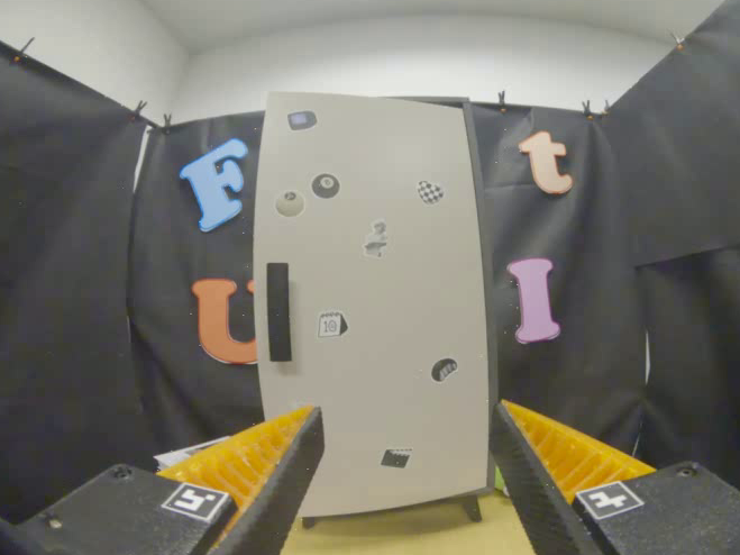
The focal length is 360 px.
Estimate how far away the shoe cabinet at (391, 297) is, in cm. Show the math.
Actual span ≈ 32.7 cm
Opposite edges: (254, 309), (484, 289)
Span in pixels = sqrt((484 - 254)^2 + (309 - 289)^2) = 231 px
Distance = focal length * actual span / span in pixels = 360 * 32.7 / 231 = 51.0 cm
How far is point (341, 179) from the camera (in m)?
0.51
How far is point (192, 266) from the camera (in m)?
1.05
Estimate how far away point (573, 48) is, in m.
1.45
